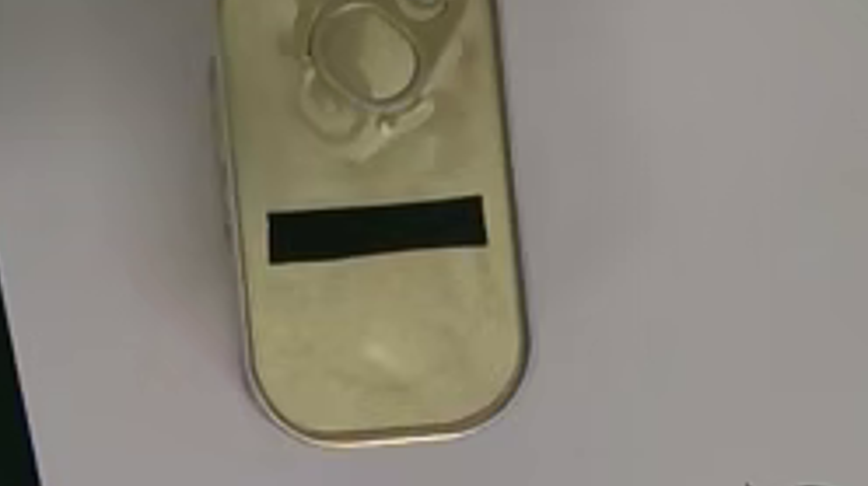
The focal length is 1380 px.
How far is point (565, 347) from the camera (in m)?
0.319
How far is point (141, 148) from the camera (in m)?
0.305
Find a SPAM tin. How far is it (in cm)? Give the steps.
Position in the image: (386, 344)
Edges: (228, 193), (507, 167)
Span in the image = sqrt((507 - 228)^2 + (193 - 167)^2) = 280 px
Physical span: about 5.5 cm
Distance from the camera = focal length * physical span / span in the image = 1380 * 5.5 / 280 = 27.1 cm
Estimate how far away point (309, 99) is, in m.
0.265
